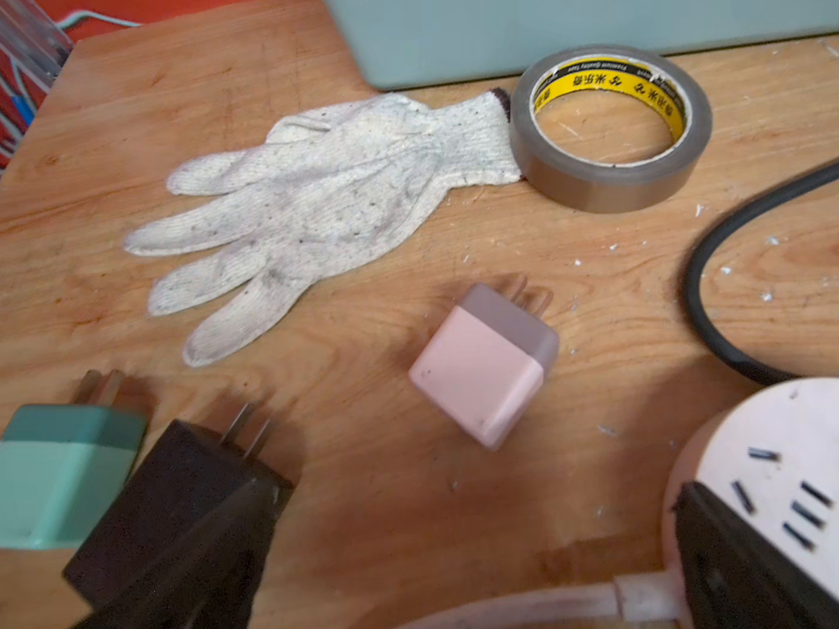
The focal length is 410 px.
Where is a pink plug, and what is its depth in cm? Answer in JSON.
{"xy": [483, 366], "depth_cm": 14.5}
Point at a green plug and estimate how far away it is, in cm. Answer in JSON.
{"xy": [52, 480], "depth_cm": 14.8}
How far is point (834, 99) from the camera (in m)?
0.21
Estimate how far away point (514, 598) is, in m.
0.13
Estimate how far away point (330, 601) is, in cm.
13.9
